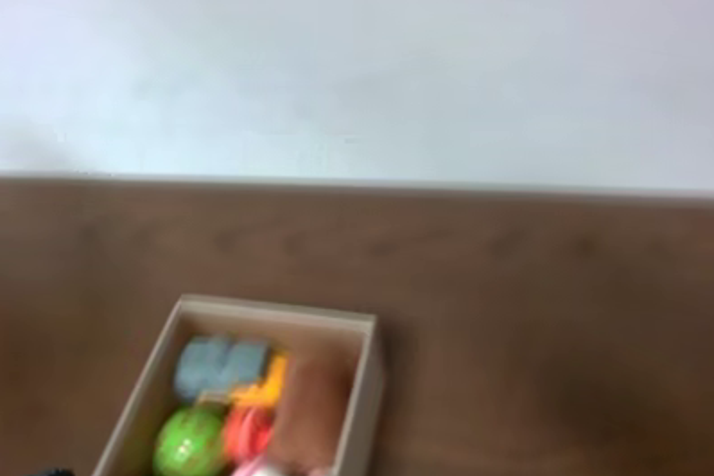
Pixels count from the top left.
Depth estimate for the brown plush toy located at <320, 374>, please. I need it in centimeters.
48.8 cm
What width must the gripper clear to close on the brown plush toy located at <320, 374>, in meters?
0.056 m
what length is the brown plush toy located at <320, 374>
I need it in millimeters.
103 mm
